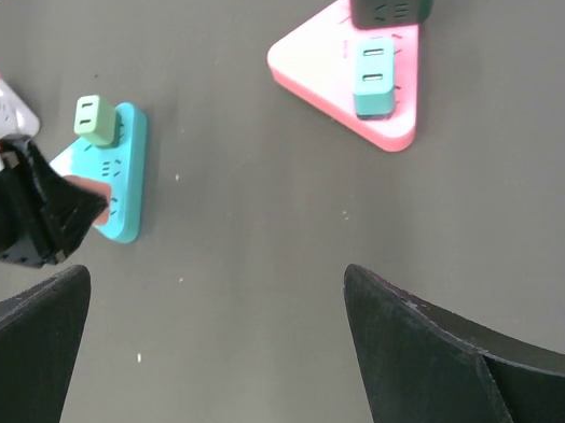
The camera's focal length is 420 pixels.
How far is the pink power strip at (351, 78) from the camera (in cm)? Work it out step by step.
Real size ≈ 7.4 cm
Edges: (329, 114), (382, 29)
Apparent size = √((382 - 329)² + (114 - 29)²) = 100 px
Depth = focal length × real size / apparent size = 420 × 7.4 / 100 = 31.1 cm
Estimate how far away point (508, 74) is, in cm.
30.2
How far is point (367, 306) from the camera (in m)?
0.125
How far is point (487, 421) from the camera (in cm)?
6.8
